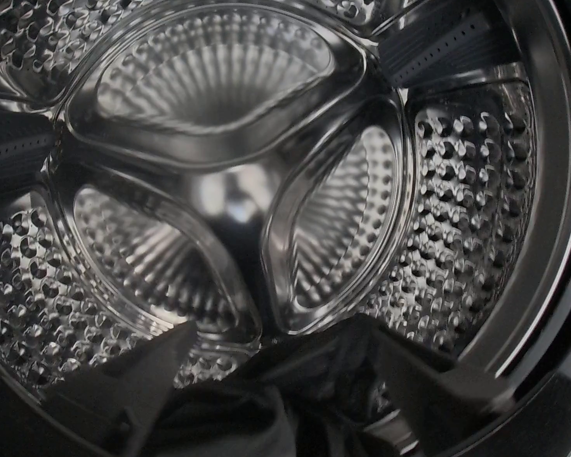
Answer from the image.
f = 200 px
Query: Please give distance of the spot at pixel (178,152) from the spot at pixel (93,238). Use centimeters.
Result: 16.8
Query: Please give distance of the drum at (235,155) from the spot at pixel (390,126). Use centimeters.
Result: 19.7
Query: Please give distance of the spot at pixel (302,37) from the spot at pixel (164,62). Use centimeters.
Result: 16.0
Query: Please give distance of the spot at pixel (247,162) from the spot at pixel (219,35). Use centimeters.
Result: 15.5
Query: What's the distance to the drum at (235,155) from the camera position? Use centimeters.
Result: 19.2
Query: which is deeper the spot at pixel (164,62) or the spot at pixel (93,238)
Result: spot at pixel (93,238)
